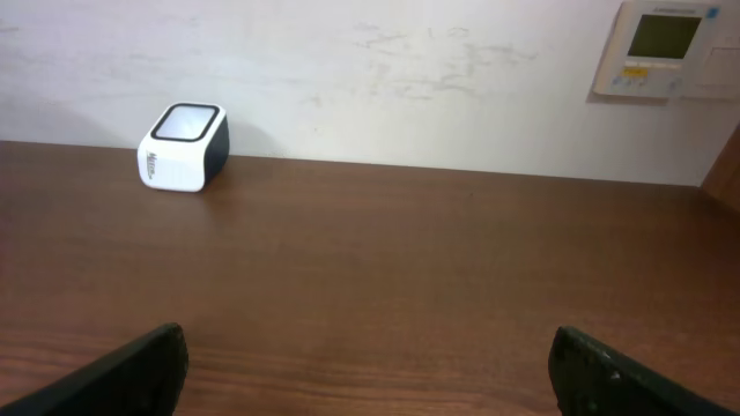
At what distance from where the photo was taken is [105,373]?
0.067 meters

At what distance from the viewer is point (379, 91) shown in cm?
58.0

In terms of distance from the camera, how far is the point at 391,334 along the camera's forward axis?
31.5cm

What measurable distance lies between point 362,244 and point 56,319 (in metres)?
0.284

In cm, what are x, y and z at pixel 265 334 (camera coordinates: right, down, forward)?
(-8.3, 10.5, 30.7)

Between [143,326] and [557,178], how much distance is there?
62.1 cm

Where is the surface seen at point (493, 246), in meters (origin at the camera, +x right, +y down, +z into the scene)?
(0.149, 0.047, 0.440)

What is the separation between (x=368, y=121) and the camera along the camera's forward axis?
0.604 metres

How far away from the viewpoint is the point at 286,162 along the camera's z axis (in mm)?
619

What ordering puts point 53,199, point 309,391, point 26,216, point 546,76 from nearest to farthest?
point 309,391 → point 26,216 → point 53,199 → point 546,76

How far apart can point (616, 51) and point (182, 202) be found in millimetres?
644

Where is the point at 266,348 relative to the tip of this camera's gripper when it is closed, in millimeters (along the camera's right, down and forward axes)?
(-79, 77, 200)

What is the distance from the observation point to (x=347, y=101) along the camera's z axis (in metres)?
0.588

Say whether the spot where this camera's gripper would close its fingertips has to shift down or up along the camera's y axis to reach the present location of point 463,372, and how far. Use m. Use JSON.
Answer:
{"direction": "down", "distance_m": 0.093}

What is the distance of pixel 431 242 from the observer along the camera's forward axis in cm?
44.2

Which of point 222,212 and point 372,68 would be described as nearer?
point 222,212

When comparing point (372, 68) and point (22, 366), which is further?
point (372, 68)

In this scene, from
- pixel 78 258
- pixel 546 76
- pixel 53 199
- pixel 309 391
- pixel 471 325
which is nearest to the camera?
pixel 309 391

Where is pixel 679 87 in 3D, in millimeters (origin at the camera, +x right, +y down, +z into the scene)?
(473, -181, 562)

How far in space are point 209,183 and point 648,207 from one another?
652mm

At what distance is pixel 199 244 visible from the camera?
40.9 centimetres

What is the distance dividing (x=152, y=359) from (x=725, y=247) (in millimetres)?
641

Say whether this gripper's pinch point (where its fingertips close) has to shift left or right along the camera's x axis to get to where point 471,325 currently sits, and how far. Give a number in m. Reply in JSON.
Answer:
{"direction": "right", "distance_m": 0.093}

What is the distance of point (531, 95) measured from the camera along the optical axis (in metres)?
0.577

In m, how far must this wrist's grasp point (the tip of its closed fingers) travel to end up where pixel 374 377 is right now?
0.206

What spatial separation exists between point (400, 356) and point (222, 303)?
0.164 metres

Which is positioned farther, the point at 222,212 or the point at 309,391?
the point at 222,212
